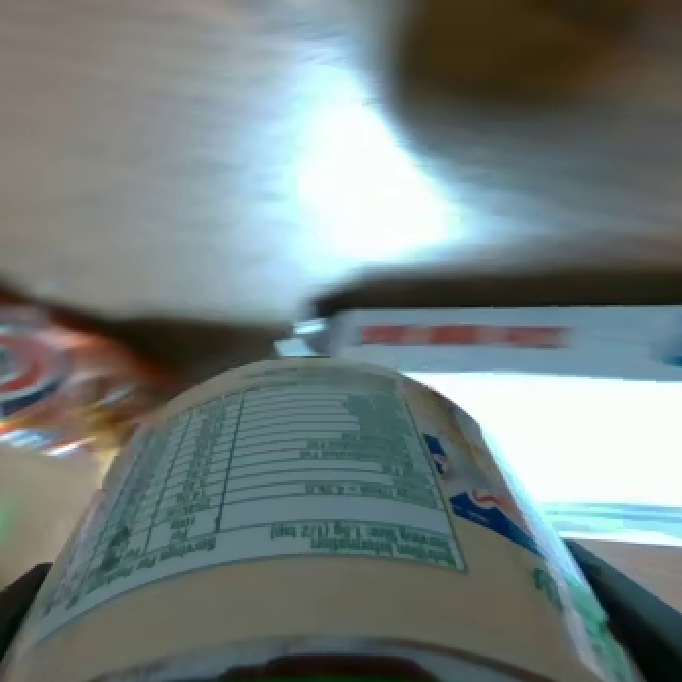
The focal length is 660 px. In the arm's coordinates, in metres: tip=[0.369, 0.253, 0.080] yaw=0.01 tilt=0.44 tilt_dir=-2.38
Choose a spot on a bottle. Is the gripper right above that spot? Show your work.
Bottle: pixel (298, 507)
Spot straight below the gripper: (412, 282)
Error right in the picture: about 0.005 m (measured parallel to the ground, though from here the point appears left of the landing spot)
Error up in the picture: about 0.041 m (measured parallel to the ground, though from here the point appears below the landing spot)
Picture right, in the arm's axes = (cos(yaw), sin(yaw)) = (cos(0.01), sin(0.01)) = (1.000, 0.010)
Picture up, in the arm's axes = (-sin(yaw), cos(yaw)) = (-0.010, 1.000)
Move = error right * picture right + error up * picture up = 0.005 * (1.000, 0.010) + 0.041 * (-0.010, 1.000) = (0.005, 0.041) m
Goal = tip + move = (0.369, 0.253) + (0.005, 0.041) = (0.374, 0.294) m
Distance to move = sqrt(0.005^2 + 0.041^2) = 0.041 m
Lined up (within 0.02 m)? 0.041 >= 0.02, so no
